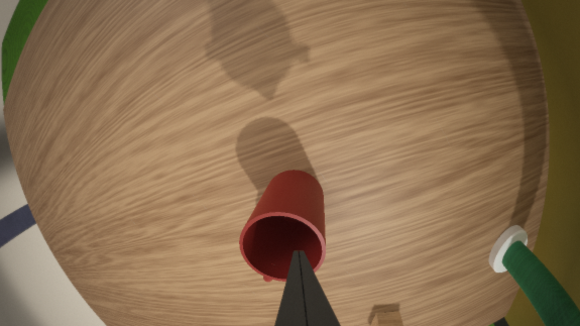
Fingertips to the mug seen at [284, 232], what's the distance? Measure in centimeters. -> ~13.6 centimeters
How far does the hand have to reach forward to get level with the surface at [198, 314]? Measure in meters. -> ~0.118 meters
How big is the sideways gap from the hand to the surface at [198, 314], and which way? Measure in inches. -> left 7.1 inches
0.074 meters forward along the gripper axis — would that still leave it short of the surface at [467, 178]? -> yes
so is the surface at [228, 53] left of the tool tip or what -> yes
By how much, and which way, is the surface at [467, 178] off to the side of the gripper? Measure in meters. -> right 0.237 meters
